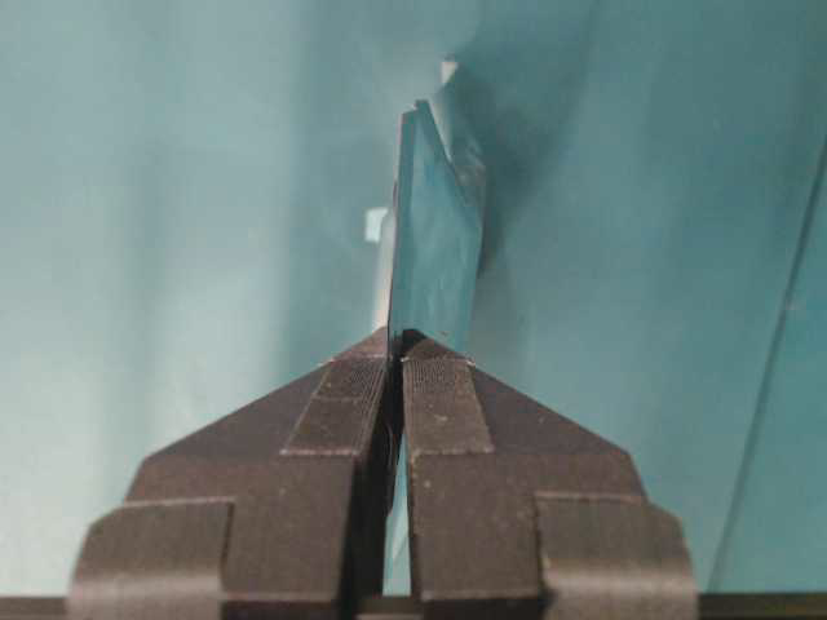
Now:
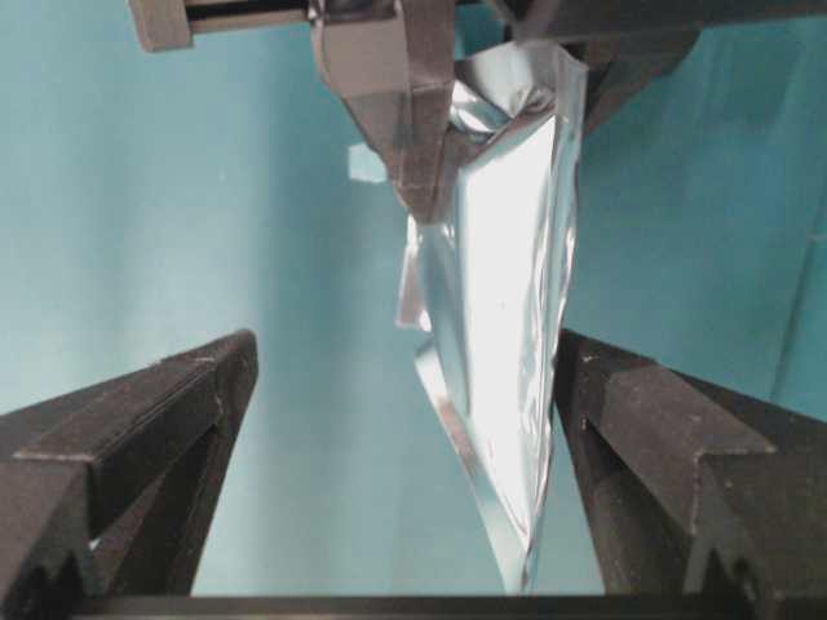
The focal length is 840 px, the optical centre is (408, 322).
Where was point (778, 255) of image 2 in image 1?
[751, 322]
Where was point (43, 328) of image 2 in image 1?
[74, 368]
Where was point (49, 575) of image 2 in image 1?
on the gripper
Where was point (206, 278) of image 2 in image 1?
[227, 327]
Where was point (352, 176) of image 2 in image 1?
[367, 236]
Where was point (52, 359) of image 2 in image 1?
[80, 397]
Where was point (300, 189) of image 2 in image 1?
[318, 249]
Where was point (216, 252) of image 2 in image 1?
[238, 303]
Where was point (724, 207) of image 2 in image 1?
[702, 277]
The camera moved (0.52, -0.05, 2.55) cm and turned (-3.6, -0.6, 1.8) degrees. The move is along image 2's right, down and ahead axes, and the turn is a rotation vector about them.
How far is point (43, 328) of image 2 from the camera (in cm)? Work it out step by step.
Match in image 1: (74, 368)
Lens distortion: small
Without the rotation = (74, 368) rotated by (3.6, 0.6, -1.8) degrees = (86, 325)
Disparity in x = 86 - 43 = 43 px
Pixels from centre = 86 - 408 = -322 px
Depth = (focal length · move right - pixels from centre · move ahead) / disparity = (840 · 0.52 - (-322) · 2.55) / 43 = (436.8 - (-821.1)) / 43 = 1257.9 / 43 = 29.3 cm
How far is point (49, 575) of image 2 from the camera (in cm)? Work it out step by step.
Match in image 1: it moves with the camera, so can't triangulate
Depth ≈ 8.8 cm
